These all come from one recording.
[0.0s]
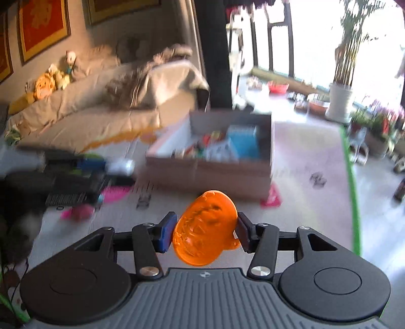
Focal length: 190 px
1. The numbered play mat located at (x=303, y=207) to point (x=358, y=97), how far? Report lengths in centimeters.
Around 191.3 cm, point to point.
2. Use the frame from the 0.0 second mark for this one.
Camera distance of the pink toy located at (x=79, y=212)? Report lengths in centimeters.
It's about 28.9 cm away.
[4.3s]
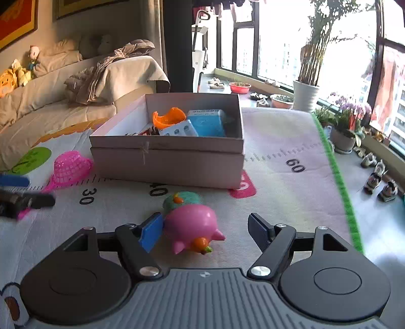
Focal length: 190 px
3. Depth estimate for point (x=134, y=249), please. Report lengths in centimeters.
It's roughly 6.9 cm from the lens.
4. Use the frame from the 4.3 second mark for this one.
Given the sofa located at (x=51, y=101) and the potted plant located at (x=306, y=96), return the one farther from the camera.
The more distant is the potted plant.
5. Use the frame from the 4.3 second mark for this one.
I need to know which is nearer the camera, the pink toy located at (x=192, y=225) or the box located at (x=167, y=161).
The pink toy is closer to the camera.
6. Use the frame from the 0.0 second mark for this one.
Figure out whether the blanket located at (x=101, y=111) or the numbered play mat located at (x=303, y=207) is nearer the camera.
The numbered play mat, by the look of it.
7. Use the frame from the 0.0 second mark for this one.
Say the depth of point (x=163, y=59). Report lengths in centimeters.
Looks like 99.1 cm.
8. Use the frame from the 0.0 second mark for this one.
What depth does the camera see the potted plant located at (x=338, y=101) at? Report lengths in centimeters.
138.9 cm, roughly.
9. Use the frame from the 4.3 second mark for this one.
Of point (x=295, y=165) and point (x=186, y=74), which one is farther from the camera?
Point (x=186, y=74) sits farther back.
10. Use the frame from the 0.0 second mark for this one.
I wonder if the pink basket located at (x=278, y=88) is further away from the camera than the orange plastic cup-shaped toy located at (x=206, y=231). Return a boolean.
true
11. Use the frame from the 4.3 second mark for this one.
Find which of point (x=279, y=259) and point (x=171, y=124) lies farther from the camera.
Probably point (x=171, y=124).
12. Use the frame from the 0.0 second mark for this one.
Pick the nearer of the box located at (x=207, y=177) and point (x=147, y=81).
The box located at (x=207, y=177) is nearer.
